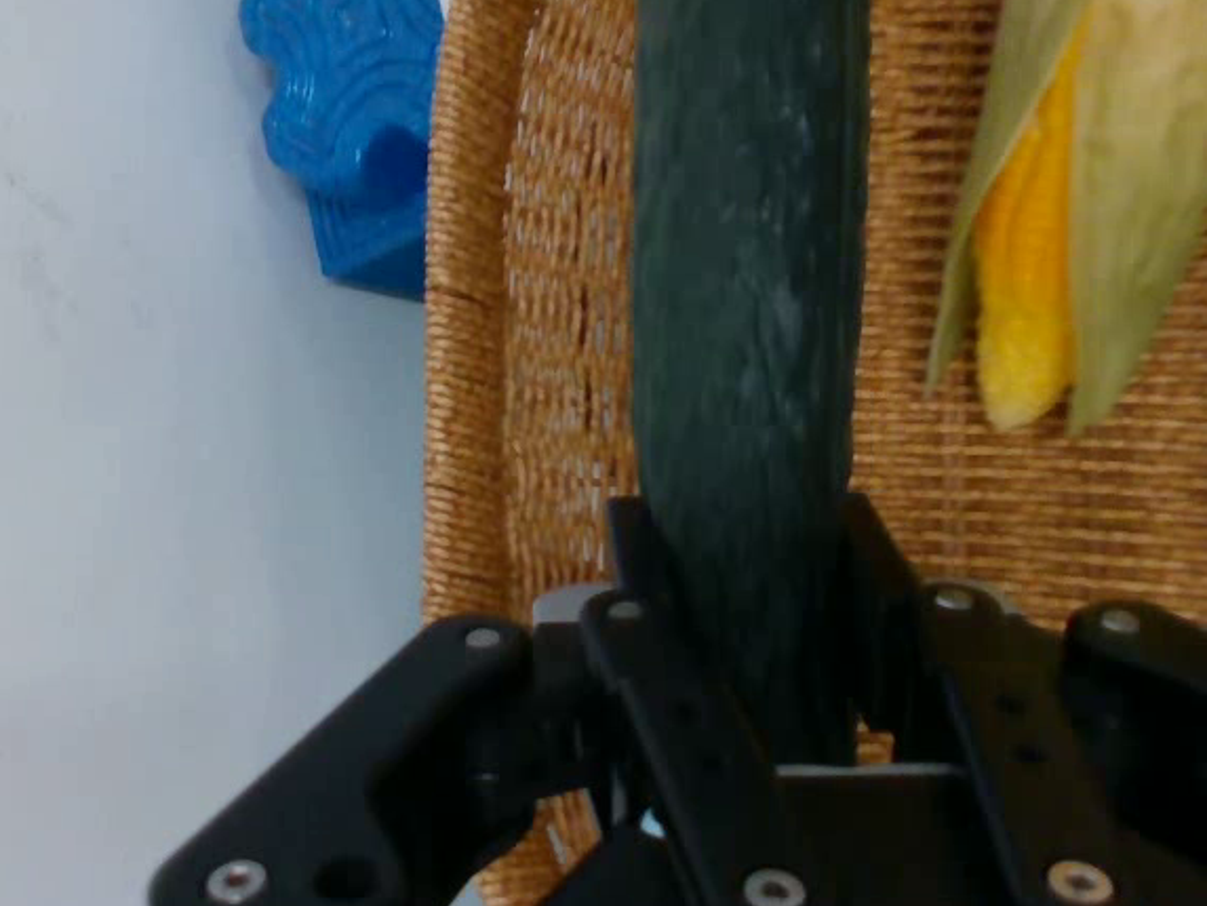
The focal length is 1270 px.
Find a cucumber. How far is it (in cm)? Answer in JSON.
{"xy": [748, 300], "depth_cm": 15.8}
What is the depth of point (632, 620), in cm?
13.9
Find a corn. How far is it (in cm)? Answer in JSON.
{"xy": [1060, 197], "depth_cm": 24.8}
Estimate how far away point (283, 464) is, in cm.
50.5
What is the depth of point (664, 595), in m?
0.148
